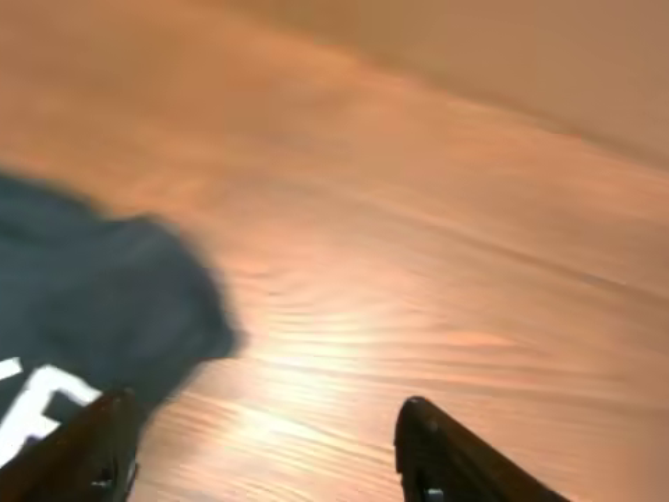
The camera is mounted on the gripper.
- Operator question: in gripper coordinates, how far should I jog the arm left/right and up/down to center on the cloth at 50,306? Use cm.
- It's 18.2 cm left and 13.3 cm down.
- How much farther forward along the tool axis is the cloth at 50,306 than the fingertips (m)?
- That'd be 0.246 m.
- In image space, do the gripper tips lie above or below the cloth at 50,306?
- The gripper tips appear below the cloth at 50,306 in the shot.
